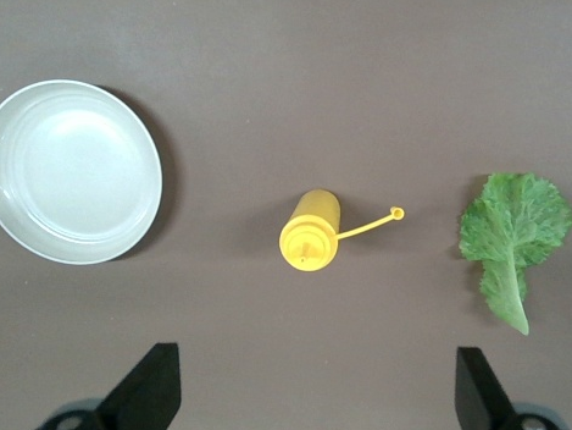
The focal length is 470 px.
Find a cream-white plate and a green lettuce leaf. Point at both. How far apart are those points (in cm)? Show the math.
Cream-white plate: pixel (70, 161), depth ≈ 51.6 cm
Green lettuce leaf: pixel (514, 225), depth ≈ 50.0 cm
Offset across the image ≈ 48.7 cm
Depth offset = 51.6 - 50.0 = 1.6 cm
Distance = √(offset across the image² + depth offset²) = √(48.7² + 1.6²) = 48.7 cm
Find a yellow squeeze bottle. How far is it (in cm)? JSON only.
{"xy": [310, 237], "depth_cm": 37.4}
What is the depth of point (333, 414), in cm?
56.9
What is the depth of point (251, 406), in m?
0.570
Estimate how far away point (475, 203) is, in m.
0.513
